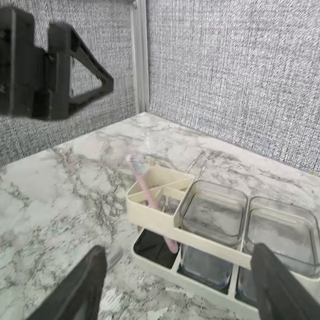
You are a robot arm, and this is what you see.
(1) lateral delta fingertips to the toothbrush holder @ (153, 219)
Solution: Left: 3.4cm.
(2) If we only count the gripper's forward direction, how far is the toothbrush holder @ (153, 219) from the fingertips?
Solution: ~12.9cm.
